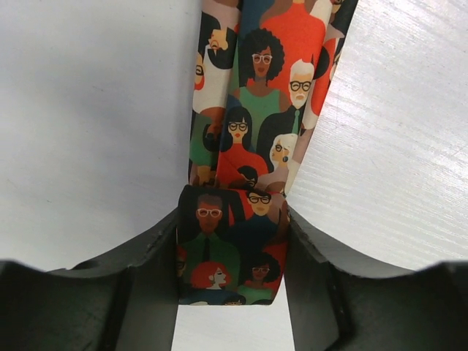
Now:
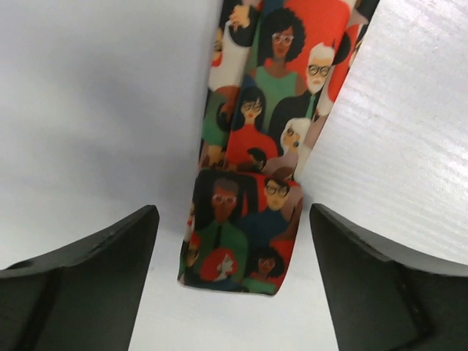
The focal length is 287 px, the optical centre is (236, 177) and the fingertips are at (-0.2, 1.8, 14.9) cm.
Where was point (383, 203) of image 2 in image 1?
[359, 211]
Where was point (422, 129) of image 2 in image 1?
[390, 136]
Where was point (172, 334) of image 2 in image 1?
out of view
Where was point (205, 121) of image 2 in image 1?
[191, 142]
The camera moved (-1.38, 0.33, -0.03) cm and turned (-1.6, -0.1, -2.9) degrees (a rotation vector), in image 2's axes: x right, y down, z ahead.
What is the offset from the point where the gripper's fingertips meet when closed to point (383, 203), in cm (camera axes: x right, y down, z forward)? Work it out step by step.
Match in image 1: (359, 211)
Lens distortion: small
Without the rotation = (359, 211) rotated by (1.6, 0.1, 2.9) degrees = (358, 209)
Shift in x = 358 - 383 = -25 px
Pixels from centre = 358 - 236 = 122 px
Depth = (focal length × move right - pixels from centre × move ahead) / shift = (287 × (-1.38) - 122 × (-0.03)) / (-25) = (-396.06 - (-3.66)) / (-25) = -392.4 / (-25) = 15.7 cm
Right of the camera = (x - centre x) × depth / focal length = (383 - 236) × 15.7 / 287 = 8.0 cm
Down from the camera = (y - centre y) × depth / focal length = (203 - 177) × 15.7 / 287 = 1.4 cm
Offset = (right, down, depth) - fingertips = (8.0, 1.4, 15.7) - (-0.2, 1.8, 14.9) = (8.2, -0.4, 0.8) cm
Would closing now pinch that exact spot? no
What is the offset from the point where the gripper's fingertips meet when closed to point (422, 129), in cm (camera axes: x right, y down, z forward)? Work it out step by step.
Match in image 1: (390, 136)
Lens distortion: small
Without the rotation = (390, 136) rotated by (1.6, 0.1, 2.9) degrees = (393, 136)
Shift in x = 393 - 422 = -29 px
Pixels from centre = 393 - 236 = 157 px
Depth = (focal length × move right - pixels from centre × move ahead) / shift = (287 × (-1.38) - 157 × (-0.03)) / (-29) = (-396.06 - (-4.71)) / (-29) = -391.35 / (-29) = 13.5 cm
Right of the camera ≈ 8.9 cm
Down from the camera ≈ -2.3 cm
Offset = (right, down, depth) - fingertips = (8.9, -2.3, 13.5) - (-0.2, 1.8, 14.9) = (9.1, -4.1, -1.4) cm
Would closing now pinch that exact spot? no
